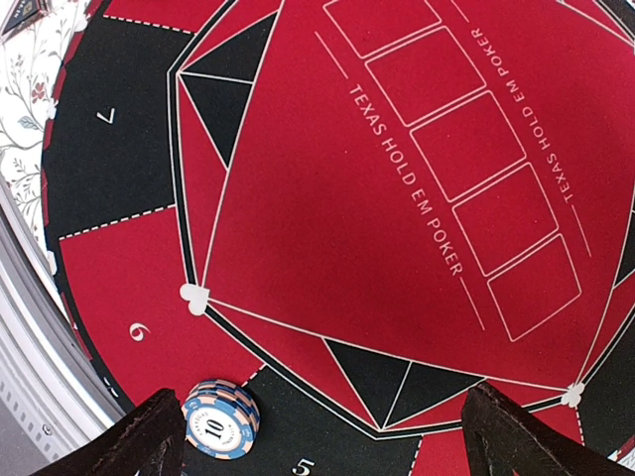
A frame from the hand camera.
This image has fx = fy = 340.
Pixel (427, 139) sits 5.3 in from the camera.
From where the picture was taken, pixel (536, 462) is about 2.1 in away.
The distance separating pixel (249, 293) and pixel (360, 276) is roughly 2.0 in.
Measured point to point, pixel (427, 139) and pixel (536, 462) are 4.9 in apart.
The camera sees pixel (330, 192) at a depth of 5.6 in.
